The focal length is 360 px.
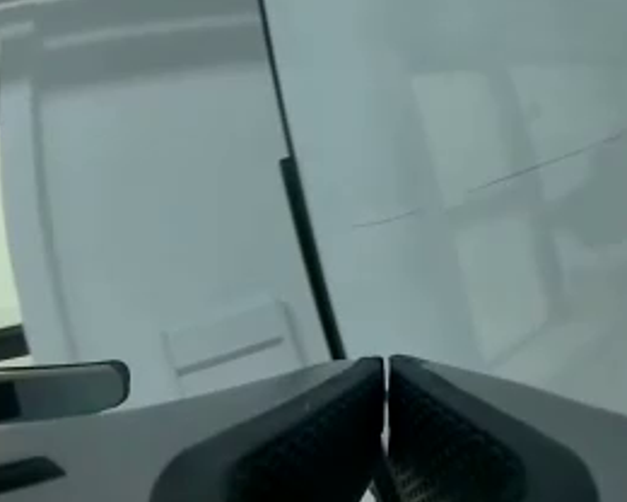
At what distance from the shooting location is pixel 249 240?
1.113m

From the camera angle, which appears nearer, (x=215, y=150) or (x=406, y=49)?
(x=406, y=49)

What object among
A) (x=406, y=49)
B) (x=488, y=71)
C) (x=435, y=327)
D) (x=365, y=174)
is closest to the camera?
(x=488, y=71)

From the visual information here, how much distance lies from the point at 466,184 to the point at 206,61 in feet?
3.667

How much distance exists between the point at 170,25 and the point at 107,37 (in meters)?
0.204

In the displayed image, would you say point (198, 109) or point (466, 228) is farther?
point (198, 109)

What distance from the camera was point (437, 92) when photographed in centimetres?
20.2

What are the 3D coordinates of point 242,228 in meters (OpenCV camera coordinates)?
(-0.212, -0.065, 1.108)

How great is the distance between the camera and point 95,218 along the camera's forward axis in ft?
3.304

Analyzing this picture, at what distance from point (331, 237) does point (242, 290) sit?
2.297ft

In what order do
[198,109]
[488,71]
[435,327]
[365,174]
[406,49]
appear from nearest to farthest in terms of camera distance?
[488,71] → [406,49] → [435,327] → [365,174] → [198,109]

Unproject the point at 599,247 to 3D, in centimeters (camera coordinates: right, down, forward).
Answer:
(12.5, 0.4, 13.3)

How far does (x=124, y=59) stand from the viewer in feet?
3.304

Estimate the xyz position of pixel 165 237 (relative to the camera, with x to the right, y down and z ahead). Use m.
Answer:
(-0.426, -0.029, 1.055)

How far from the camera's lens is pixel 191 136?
106.7 centimetres

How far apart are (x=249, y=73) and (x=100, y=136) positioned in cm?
49.6

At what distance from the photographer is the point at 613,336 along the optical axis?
138 millimetres

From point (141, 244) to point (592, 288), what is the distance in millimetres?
1090

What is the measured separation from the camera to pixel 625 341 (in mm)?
132

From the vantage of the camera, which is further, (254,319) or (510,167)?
(254,319)

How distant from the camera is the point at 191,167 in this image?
1.069m

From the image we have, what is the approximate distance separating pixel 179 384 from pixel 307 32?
3.308 feet

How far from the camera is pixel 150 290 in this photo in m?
1.046
